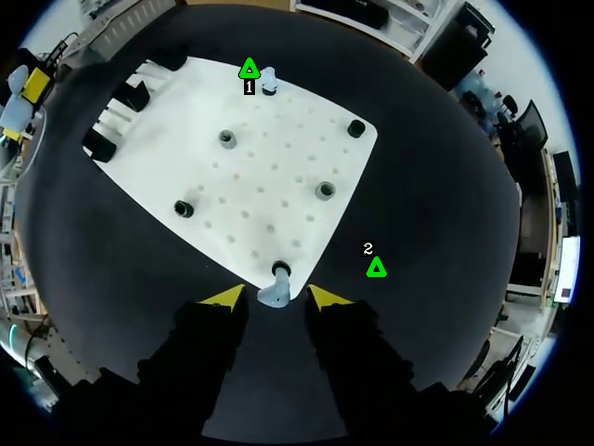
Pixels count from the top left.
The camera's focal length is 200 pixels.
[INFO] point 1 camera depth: 16cm.
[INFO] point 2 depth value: 14cm.
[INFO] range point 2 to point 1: 22cm.
